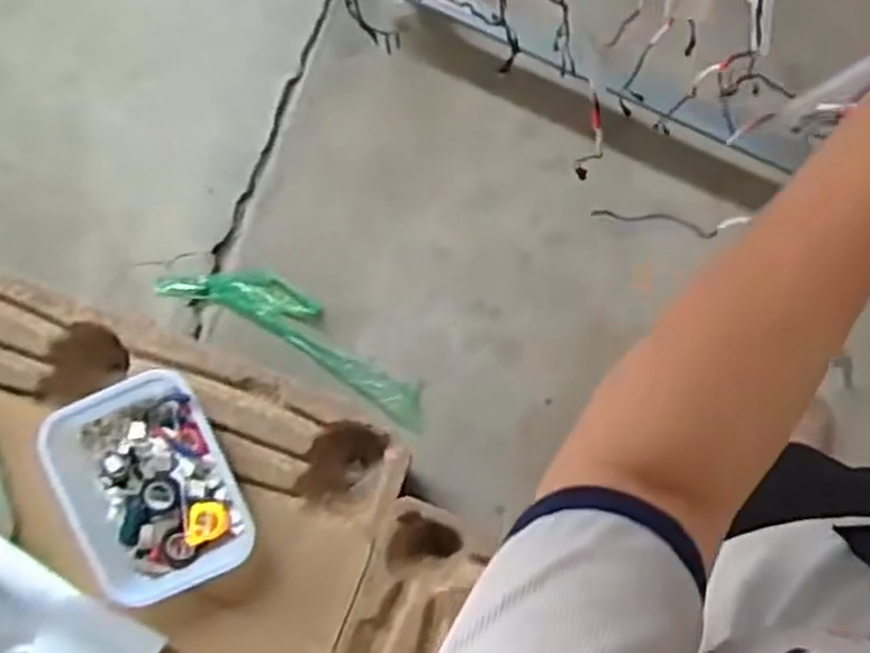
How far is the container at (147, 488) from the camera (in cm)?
126.6
